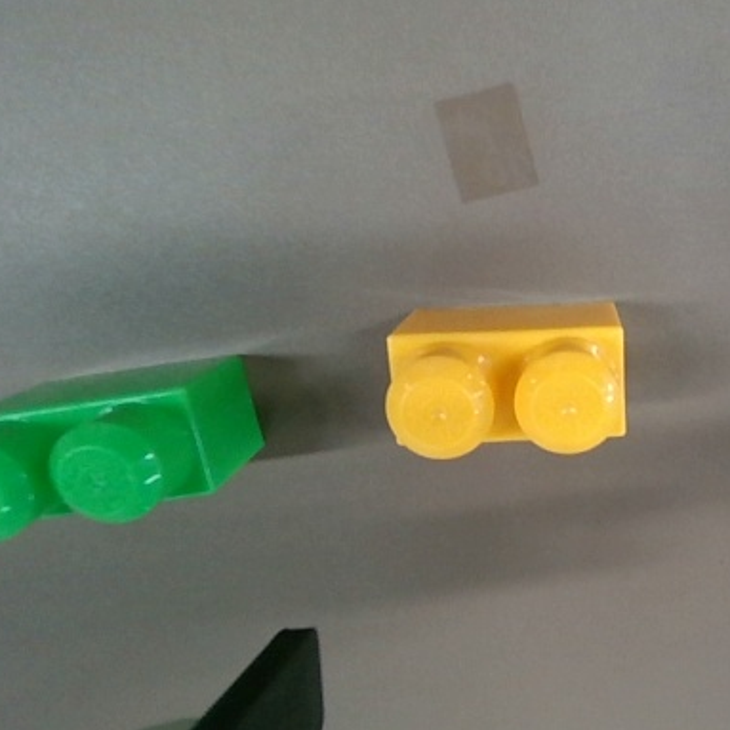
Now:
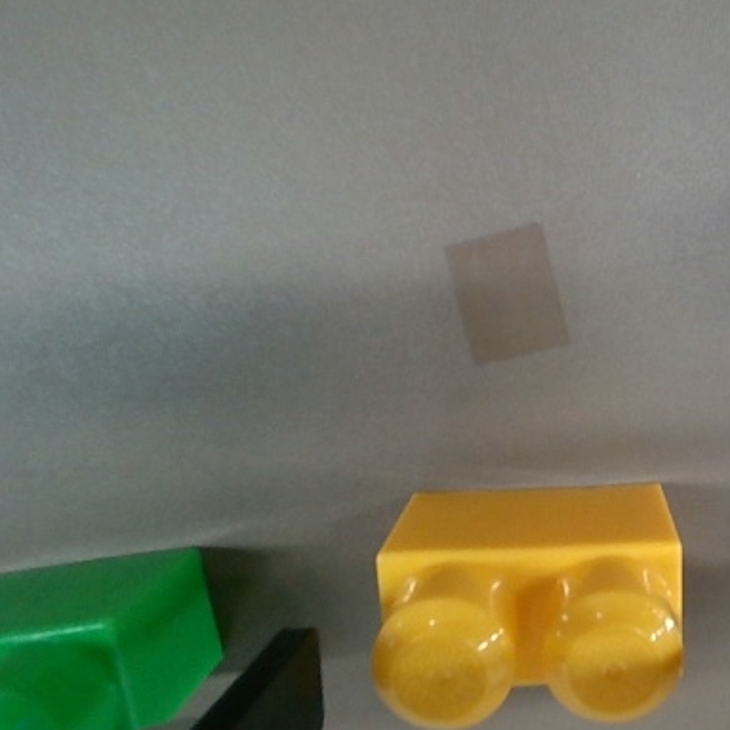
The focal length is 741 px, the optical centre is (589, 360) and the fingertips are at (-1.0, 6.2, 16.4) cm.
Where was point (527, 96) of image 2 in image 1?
out of view
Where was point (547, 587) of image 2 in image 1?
[519, 363]
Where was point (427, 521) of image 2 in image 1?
[426, 320]
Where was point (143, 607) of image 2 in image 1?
[206, 385]
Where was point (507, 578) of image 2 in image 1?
[488, 354]
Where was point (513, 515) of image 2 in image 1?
[493, 318]
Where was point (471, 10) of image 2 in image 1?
out of view
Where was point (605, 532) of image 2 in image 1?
[564, 322]
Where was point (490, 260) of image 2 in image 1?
[472, 113]
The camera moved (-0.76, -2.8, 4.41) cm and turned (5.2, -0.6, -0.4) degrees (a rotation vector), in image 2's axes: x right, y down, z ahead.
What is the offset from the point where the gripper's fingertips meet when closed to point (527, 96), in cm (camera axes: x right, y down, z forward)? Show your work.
In image 1: out of view, so can't triangulate
Estimated depth ≈ 16.8 cm
Right of the camera = (x - centre x) * depth / focal length = (527 - 589) * 16.8 / 741 = -1.4 cm
Down from the camera = (y - centre y) * depth / focal length = (96 - 360) * 16.8 / 741 = -6.0 cm
Offset = (right, down, depth) - fingertips = (-1.4, -6.0, 16.8) - (-1.0, 6.2, 16.4) = (-0.4, -12.2, 0.4) cm
Would the fingertips close on that exact spot? no
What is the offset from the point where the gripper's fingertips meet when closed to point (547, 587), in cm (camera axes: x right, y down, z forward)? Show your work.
In image 1: (519, 363)
Lens distortion: small
Without the rotation = (519, 363) rotated by (-5.2, 0.6, 0.4) degrees = (526, 430)
Disparity in y = 430 - 587 = -157 px
Pixels from centre = 430 - 360 = 70 px
Depth = (focal length * move down - pixels from centre * move ahead) / disparity = (741 * (-2.8) - 70 * 4.41) / (-157) = (-2074.8 - 308.7) / (-157) = -2383.5 / (-157) = 15.2 cm
Right of the camera = (x - centre x) * depth / focal length = (547 - 589) * 15.2 / 741 = -0.9 cm
Down from the camera = (y - centre y) * depth / focal length = (587 - 360) * 15.2 / 741 = 4.7 cm
Offset = (right, down, depth) - fingertips = (-0.9, 4.7, 15.2) - (-1.0, 6.2, 16.4) = (0.1, -1.5, -1.2) cm
Would the fingertips close on that exact spot? maybe
